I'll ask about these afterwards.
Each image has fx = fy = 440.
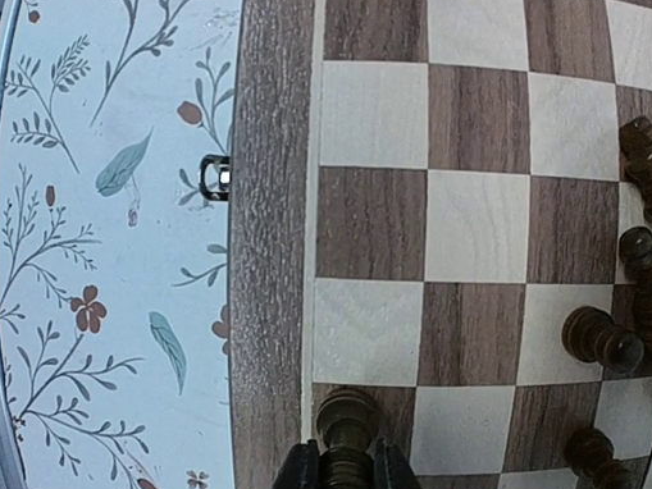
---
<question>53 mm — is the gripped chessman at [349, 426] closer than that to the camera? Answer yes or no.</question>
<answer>No.</answer>
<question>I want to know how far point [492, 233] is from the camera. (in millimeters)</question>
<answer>114 mm.</answer>
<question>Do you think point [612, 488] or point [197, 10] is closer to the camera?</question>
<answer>Point [612, 488].</answer>
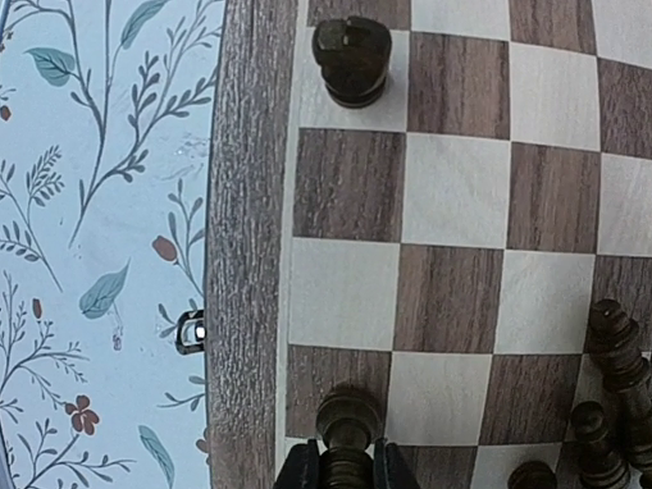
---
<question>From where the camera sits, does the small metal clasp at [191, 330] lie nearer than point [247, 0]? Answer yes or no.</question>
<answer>No.</answer>
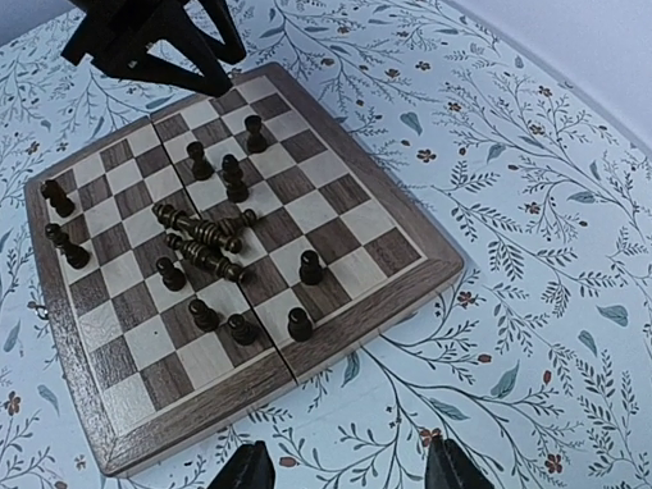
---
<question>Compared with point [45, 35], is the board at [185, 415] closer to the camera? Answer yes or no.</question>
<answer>Yes.</answer>
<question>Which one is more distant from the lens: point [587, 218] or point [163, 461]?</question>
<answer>Point [587, 218].</answer>
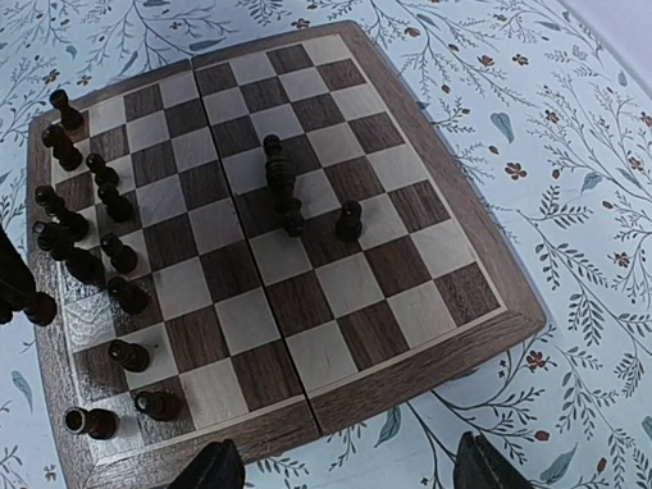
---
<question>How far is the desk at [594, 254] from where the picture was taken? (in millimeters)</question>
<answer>275 mm.</answer>
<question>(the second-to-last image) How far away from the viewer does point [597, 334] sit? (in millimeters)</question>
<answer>290 mm.</answer>
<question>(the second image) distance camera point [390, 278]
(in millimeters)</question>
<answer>119 mm.</answer>
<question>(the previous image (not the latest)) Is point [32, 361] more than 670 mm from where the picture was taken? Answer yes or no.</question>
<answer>No.</answer>
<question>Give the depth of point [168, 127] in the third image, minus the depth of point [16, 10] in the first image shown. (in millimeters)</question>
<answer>225 mm.</answer>
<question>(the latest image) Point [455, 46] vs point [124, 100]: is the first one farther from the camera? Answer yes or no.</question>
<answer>Yes.</answer>
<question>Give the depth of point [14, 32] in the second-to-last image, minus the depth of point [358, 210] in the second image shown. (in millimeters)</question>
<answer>471 mm.</answer>
